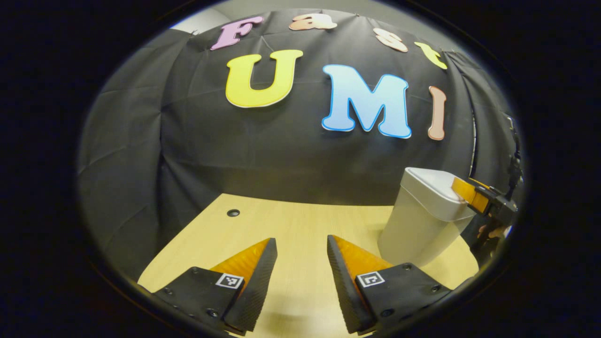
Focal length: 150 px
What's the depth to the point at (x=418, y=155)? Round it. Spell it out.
Fifty-one centimetres

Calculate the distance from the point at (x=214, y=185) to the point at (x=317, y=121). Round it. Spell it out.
Sixty-three centimetres

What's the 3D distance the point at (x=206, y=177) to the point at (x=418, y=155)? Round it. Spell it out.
One hundred five centimetres

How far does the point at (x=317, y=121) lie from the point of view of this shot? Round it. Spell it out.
Fifty-six centimetres

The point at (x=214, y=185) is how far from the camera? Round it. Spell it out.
Seventy centimetres

